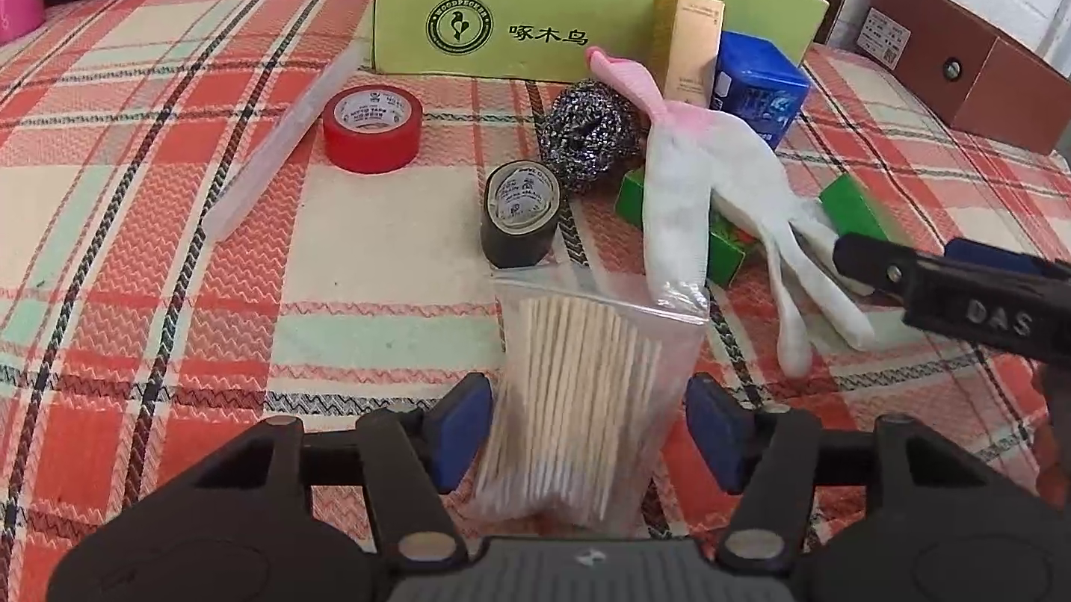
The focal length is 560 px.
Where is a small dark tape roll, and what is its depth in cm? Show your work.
Pixel: (521, 207)
Edges: (483, 211), (558, 218)
Apparent span = √((558 - 483)² + (218 - 211)²) = 75 px
Real span ≈ 2.8 cm
Distance = focal length · real span / apparent span = 560 · 2.8 / 75 = 20.9 cm
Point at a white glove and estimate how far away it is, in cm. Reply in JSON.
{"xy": [703, 153], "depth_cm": 22.5}
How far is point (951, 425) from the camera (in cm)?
20.0
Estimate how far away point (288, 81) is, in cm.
26.3
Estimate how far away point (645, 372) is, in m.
0.14
